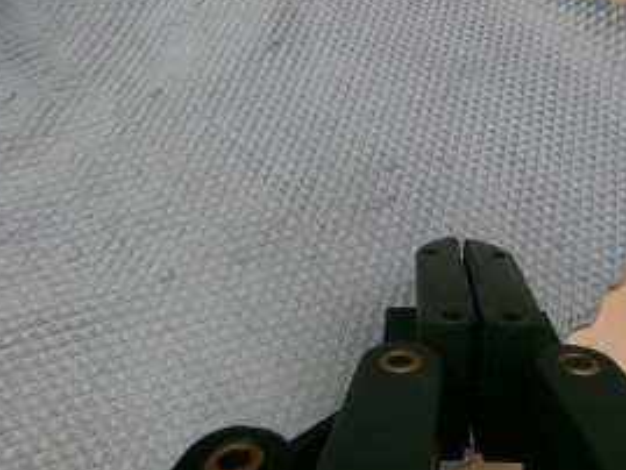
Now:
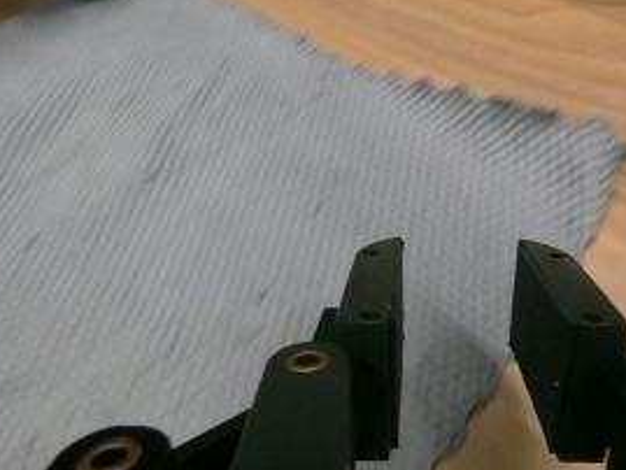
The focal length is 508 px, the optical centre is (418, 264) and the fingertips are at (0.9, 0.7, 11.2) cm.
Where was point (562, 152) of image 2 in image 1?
out of view
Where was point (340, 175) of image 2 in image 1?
[468, 63]
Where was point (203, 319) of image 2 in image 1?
[332, 185]
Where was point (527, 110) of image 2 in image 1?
out of view
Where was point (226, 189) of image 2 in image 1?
[351, 64]
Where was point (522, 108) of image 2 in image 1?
out of view
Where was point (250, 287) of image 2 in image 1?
[378, 159]
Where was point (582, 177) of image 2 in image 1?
out of view
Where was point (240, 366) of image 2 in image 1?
[373, 233]
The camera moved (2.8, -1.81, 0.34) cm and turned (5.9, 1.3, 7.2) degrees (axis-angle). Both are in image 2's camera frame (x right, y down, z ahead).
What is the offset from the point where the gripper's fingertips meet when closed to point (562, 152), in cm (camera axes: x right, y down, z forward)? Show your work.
Match in image 1: out of view, so can't triangulate
Depth ≈ 14.8 cm
Right of the camera = (x − centre x) × depth ÷ focal length = (562 − 418) × 14.8 ÷ 508 = 4.2 cm
Down from the camera = (y − centre y) × depth ÷ focal length = (152 − 264) × 14.8 ÷ 508 = -3.3 cm
Offset = (right, down, depth) − fingertips = (4.2, -3.3, 14.8) − (0.9, 0.7, 11.2) = (3.3, -4.0, 3.6) cm
Between the fingers? no
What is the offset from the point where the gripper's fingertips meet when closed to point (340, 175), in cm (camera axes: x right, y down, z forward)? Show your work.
Match in image 1: (468, 63)
Lens distortion: small
With the camera's turn undone = (468, 63) rotated by (-5.9, -1.3, -7.2) degrees = (433, 118)
Shift in x = 433 − 340 = 93 px
Pixels from centre = 433 − 418 = 15 px
Depth = (focal length × move right − pixels from centre × move ahead) ÷ shift = (508 × 2.8 − 15 × 0.34) ÷ 93 = (1422.4 − 5.1) ÷ 93 = 1417.3 ÷ 93 = 15.2 cm
Right of the camera = (x − centre x) × depth ÷ focal length = (340 − 418) × 15.2 ÷ 508 = -2.3 cm
Down from the camera = (y − centre y) × depth ÷ focal length = (175 − 264) × 15.2 ÷ 508 = -2.7 cm
Offset = (right, down, depth) − fingertips = (-2.3, -2.7, 15.2) − (0.9, 0.7, 11.2) = (-3.2, -3.4, 4.0) cm
Between the fingers? no
